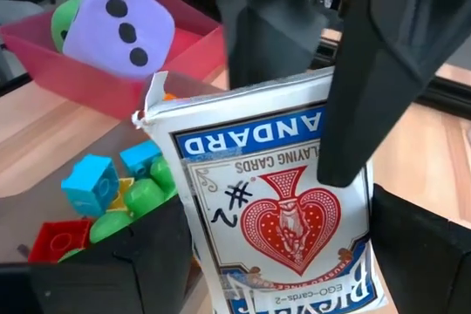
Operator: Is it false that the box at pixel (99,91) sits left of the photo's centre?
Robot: No
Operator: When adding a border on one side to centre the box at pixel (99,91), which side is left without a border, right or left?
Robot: Right
